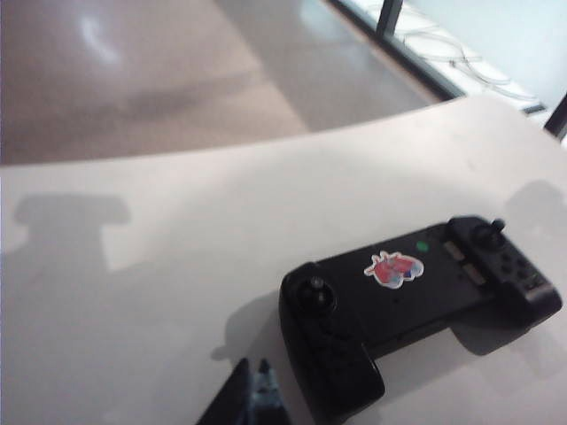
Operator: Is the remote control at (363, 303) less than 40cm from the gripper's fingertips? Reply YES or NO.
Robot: YES
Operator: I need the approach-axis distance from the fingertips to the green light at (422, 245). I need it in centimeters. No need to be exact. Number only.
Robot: 23
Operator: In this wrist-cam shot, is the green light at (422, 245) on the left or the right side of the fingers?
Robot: right
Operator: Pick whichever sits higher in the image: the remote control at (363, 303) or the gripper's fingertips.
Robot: the remote control at (363, 303)
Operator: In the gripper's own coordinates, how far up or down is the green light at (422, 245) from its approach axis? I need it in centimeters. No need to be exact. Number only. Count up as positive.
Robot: -12
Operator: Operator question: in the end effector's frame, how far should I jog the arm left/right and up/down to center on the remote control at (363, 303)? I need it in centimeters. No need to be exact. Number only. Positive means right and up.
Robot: [6, -13]
